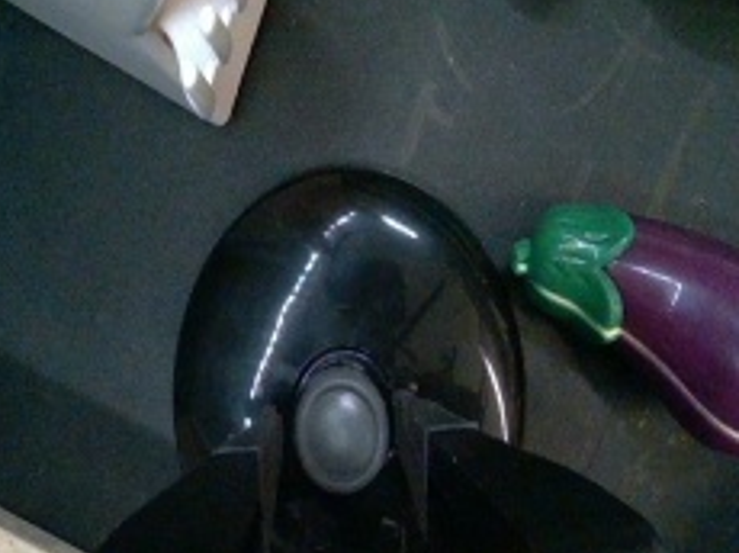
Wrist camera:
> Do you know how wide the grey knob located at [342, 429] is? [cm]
2.5 centimetres
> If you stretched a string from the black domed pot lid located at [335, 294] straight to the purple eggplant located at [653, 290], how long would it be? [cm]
8.4 centimetres
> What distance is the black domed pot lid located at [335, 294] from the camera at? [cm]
15.0 centimetres
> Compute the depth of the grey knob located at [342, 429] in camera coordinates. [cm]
14.0 centimetres
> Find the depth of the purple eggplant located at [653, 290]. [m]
0.128 metres
